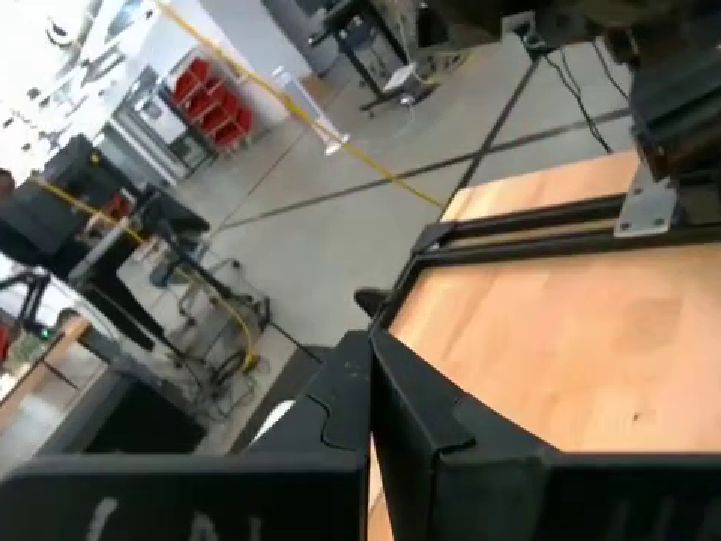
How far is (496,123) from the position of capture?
2.96 meters

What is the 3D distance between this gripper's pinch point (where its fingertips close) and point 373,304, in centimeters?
61.4

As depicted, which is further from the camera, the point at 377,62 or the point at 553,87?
the point at 377,62

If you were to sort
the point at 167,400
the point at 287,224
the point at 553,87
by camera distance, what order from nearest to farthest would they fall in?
the point at 167,400 < the point at 553,87 < the point at 287,224

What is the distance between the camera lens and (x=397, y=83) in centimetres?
435.6

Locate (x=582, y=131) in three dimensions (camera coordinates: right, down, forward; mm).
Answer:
(1029, -648, 2349)

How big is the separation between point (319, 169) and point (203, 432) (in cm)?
281.3

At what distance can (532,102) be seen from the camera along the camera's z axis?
2886mm

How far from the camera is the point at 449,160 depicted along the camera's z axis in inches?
118.24

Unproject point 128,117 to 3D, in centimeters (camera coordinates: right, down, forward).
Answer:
(-276.6, -181.5, 558.4)

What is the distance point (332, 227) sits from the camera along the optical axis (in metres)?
3.40

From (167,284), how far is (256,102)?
378.5cm

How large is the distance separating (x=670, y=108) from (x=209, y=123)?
6389 mm

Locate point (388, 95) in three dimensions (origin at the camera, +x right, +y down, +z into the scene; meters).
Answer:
(0.239, -1.564, 4.388)

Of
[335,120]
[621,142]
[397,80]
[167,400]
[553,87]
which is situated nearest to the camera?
[621,142]

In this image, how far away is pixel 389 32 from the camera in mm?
4426

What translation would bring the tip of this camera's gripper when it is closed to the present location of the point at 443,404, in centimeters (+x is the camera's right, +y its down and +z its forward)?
(1.0, -0.1, -3.8)

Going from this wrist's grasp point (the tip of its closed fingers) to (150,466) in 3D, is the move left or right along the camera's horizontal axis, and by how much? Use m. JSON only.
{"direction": "left", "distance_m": 0.017}

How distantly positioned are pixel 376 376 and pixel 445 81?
442.9 cm

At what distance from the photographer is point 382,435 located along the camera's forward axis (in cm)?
8.8

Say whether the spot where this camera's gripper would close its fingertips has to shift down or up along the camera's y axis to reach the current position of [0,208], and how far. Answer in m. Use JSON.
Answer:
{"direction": "up", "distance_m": 0.322}

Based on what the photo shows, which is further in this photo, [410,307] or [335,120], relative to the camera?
[335,120]

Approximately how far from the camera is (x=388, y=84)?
447.4 centimetres

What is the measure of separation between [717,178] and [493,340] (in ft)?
0.82

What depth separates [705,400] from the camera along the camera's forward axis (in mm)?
381

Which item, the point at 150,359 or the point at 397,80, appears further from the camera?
the point at 397,80

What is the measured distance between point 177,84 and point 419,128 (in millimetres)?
3677
